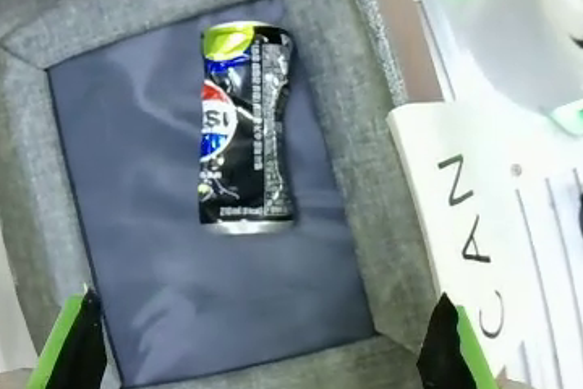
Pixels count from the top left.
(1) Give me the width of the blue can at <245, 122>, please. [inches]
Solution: 1.7
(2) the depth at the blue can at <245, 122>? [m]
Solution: 0.307
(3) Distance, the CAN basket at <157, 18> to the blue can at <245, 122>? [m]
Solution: 0.096
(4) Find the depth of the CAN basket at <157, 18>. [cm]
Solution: 35.1
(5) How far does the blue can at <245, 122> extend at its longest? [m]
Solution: 0.108
